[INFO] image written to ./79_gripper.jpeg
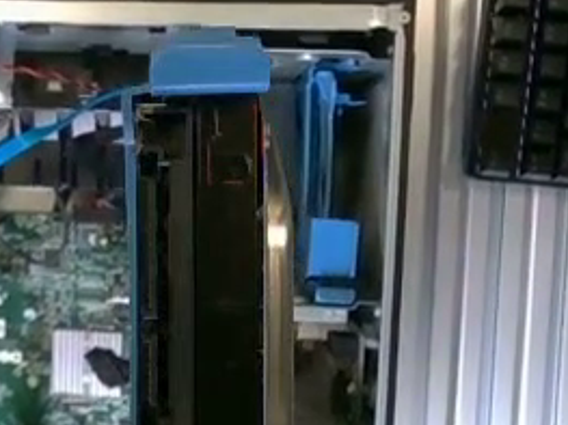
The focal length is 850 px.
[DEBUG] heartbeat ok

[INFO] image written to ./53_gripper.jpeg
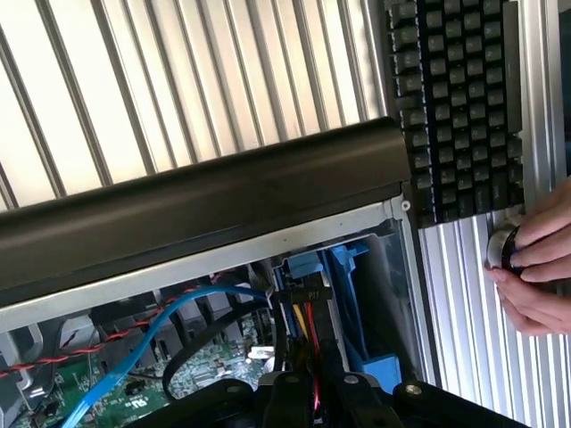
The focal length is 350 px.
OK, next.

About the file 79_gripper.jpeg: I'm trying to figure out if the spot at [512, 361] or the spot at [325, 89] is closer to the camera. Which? the spot at [325, 89]
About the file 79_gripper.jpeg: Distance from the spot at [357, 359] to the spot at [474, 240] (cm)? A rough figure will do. about 18 centimeters
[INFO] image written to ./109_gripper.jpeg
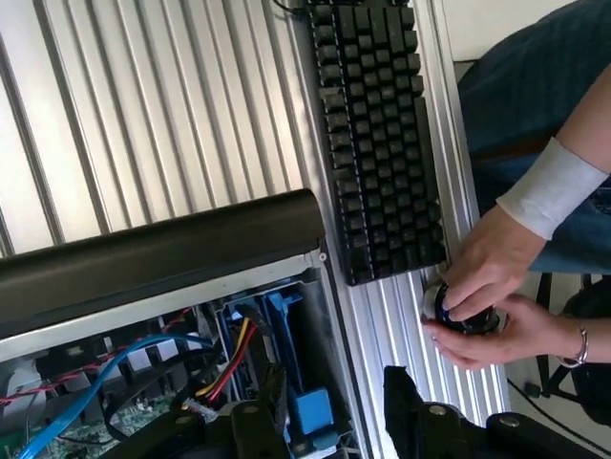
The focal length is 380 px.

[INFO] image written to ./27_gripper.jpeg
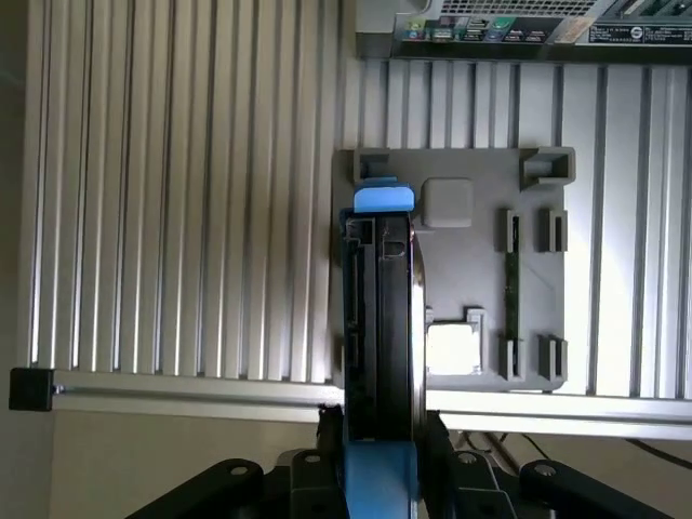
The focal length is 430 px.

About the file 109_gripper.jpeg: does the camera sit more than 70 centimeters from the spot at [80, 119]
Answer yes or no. no
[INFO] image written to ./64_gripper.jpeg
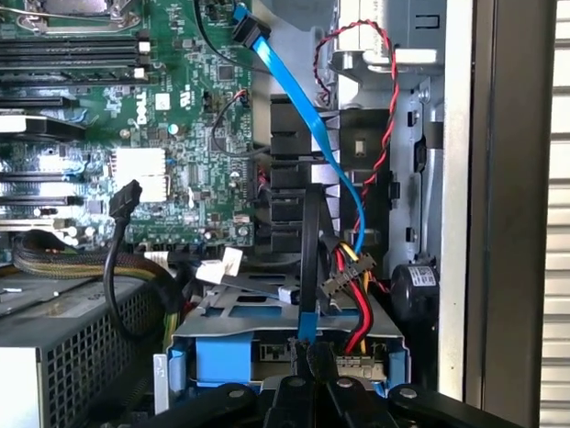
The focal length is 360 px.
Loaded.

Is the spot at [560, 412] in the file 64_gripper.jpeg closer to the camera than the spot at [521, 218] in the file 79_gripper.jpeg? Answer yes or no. yes
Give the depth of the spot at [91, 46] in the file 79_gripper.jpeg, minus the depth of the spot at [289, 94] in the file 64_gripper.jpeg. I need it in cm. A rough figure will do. 25 centimeters
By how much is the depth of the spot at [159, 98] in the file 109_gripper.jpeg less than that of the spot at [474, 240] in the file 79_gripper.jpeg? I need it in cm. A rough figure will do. 21 centimeters
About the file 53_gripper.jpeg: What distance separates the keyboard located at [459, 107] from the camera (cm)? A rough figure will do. about 32 centimeters
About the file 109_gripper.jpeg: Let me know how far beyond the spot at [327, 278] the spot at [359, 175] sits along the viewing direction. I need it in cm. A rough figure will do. about 16 centimeters
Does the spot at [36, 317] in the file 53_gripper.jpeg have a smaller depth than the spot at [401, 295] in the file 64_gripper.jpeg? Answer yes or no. yes
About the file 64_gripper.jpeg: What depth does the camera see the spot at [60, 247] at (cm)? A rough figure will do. about 26 centimeters
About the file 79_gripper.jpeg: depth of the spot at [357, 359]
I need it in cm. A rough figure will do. about 42 centimeters
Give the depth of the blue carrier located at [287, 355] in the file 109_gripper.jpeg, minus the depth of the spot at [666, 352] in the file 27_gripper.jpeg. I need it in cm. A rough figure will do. -11 centimeters
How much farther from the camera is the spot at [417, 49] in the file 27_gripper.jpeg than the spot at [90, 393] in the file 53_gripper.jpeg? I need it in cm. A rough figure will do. 17 centimeters
